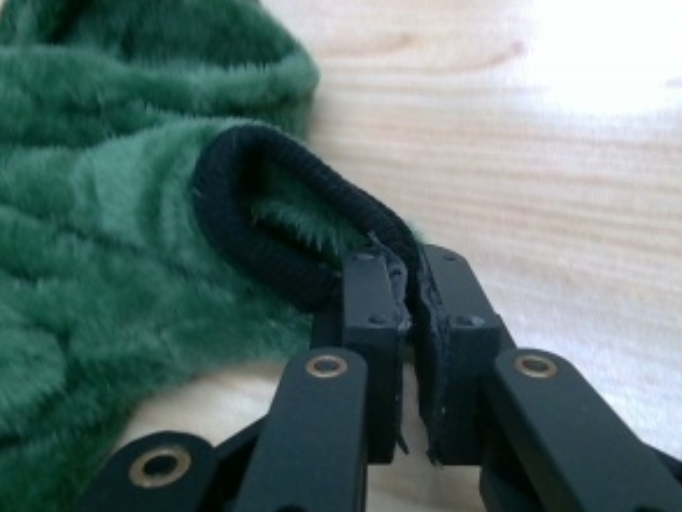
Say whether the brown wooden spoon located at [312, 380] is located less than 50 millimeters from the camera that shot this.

I can't find the brown wooden spoon in this picture.

In terms of distance from the camera, does pixel [645, 57] exceed pixel [571, 350]?

Yep.

depth from camera for the black cuff located at [252, 166]
Give it in mm.

Approx. 116 millimeters.

